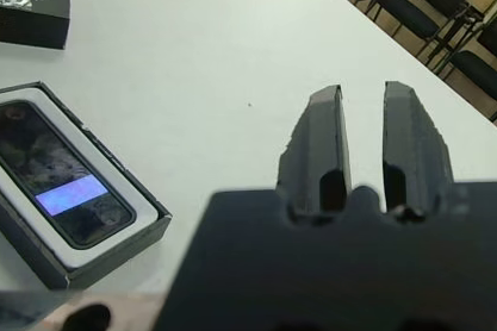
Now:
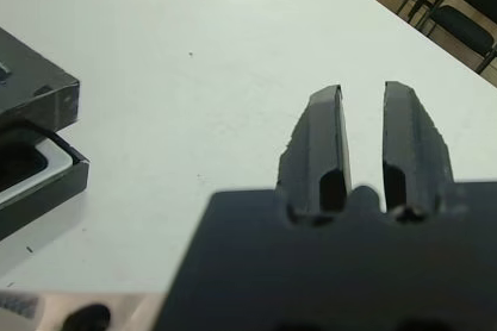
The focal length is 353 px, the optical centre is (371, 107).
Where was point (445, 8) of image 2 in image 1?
[464, 53]
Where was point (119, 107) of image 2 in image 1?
[189, 159]
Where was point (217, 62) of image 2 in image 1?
[271, 115]
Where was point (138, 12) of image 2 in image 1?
[205, 63]
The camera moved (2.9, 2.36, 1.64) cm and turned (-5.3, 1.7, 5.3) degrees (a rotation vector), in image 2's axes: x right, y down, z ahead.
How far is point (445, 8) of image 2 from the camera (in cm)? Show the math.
Match in image 1: (464, 53)
Lens distortion: small
Without the rotation = (464, 53) rotated by (5.3, -1.7, -5.3) degrees = (448, 12)
Shift in y = 12 - 8 = 4 px, too small to triangulate
Depth: about 252.8 cm
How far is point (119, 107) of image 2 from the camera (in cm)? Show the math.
Match in image 1: (189, 159)
Lens distortion: small
Without the rotation = (189, 159) rotated by (5.3, -1.7, -5.3) degrees = (182, 144)
Shift in x = 182 - 119 = 63 px
Pixels from centre = 182 - 371 = -189 px
Depth = (focal length * move right - pixels from centre * move ahead) / shift = (353 * 2.9 - (-189) * 1.64) / 63 = (1023.7 - (-309.96)) / 63 = 1333.66 / 63 = 21.2 cm
